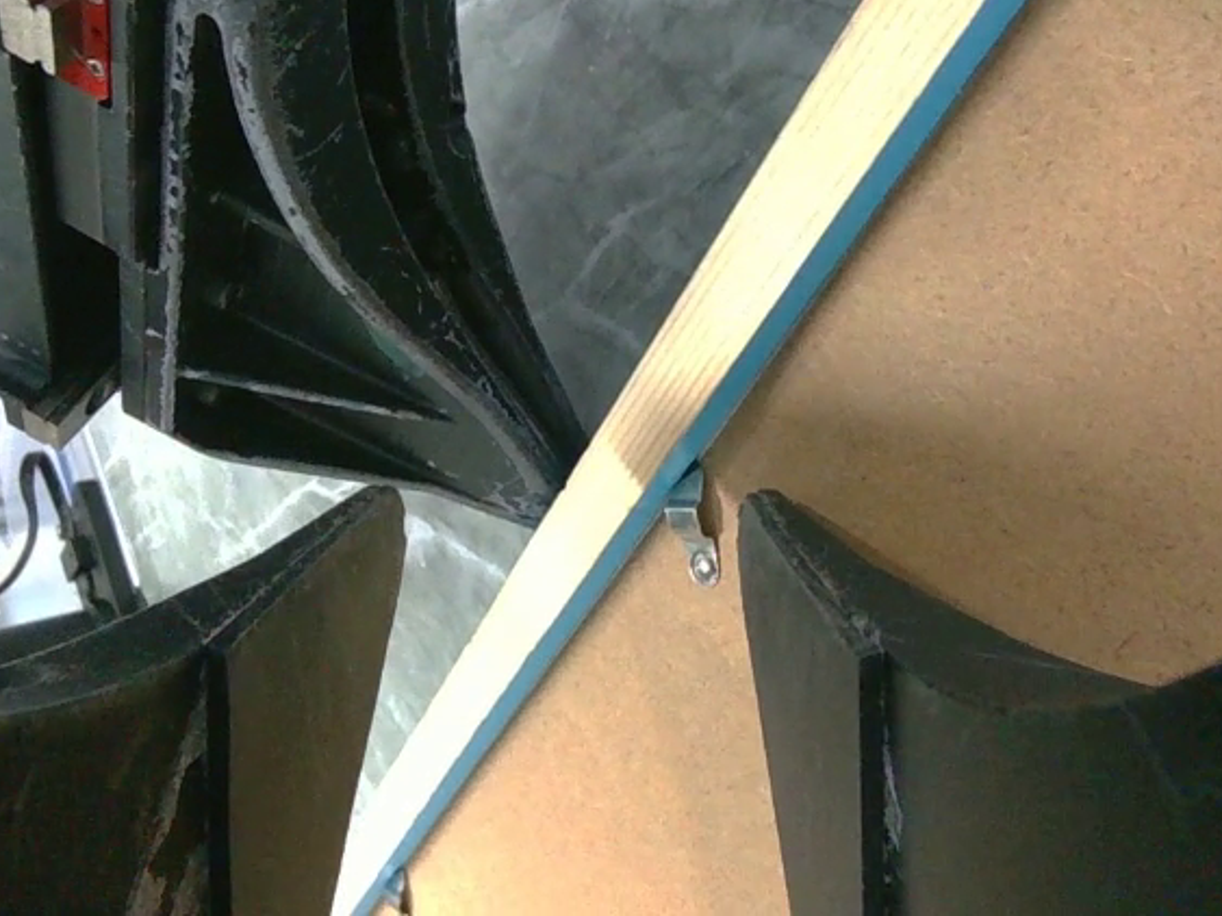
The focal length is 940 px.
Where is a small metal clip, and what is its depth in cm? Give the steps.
Pixel: (682, 502)
Edge pixels: (681, 478), (701, 585)
Apparent size = sqrt((701 - 681)^2 + (585 - 478)^2) = 109 px
Actual size: about 1.9 cm
Distance = focal length * actual size / apparent size = 940 * 1.9 / 109 = 16.4 cm
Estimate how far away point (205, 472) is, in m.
0.391
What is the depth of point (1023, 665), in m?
0.077
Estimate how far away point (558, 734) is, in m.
0.198
